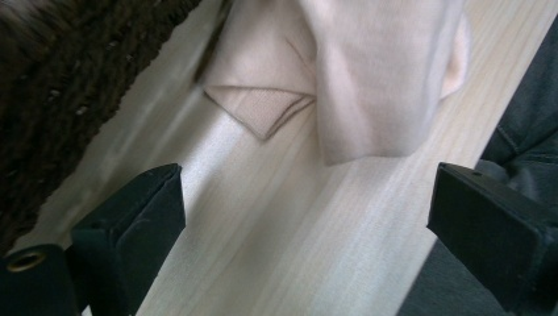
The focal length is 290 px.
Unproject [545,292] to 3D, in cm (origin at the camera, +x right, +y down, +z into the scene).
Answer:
(5.7, 2.9, 6.1)

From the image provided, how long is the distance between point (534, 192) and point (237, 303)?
27.4cm

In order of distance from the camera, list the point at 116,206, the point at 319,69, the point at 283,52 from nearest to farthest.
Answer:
1. the point at 116,206
2. the point at 319,69
3. the point at 283,52

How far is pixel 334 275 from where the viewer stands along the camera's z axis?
133 mm

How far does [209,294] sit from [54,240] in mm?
67

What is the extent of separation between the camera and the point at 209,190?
127 millimetres

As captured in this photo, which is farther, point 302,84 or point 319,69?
point 302,84

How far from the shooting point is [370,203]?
13.8cm

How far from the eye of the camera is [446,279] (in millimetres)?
243

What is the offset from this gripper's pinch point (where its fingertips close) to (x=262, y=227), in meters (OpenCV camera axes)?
(-0.017, 0.024, 0.016)

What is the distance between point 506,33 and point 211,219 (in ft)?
0.61

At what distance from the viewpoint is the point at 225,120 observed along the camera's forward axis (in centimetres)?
12.9

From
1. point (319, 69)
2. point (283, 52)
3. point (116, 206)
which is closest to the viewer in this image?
point (116, 206)

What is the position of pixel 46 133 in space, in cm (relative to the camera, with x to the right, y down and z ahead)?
(-7.6, -0.8, 9.3)

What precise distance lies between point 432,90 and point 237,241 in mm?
99

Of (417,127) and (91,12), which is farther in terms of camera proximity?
(417,127)

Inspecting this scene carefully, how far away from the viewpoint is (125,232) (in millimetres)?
62

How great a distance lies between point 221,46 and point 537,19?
177mm

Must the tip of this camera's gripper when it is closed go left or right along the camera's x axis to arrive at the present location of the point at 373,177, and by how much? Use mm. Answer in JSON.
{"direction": "right", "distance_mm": 36}

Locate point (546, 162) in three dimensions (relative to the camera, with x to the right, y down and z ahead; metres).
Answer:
(0.243, 0.004, 0.257)

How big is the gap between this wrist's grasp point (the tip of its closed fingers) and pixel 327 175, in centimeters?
2.6

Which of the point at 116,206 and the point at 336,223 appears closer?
the point at 116,206

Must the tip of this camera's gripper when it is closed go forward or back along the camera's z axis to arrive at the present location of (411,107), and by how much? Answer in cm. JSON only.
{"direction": "back", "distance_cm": 1.8}

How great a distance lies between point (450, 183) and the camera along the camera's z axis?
0.09 m

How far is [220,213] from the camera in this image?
12.7 centimetres

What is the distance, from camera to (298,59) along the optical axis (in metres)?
0.12

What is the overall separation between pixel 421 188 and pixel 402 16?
0.293 feet
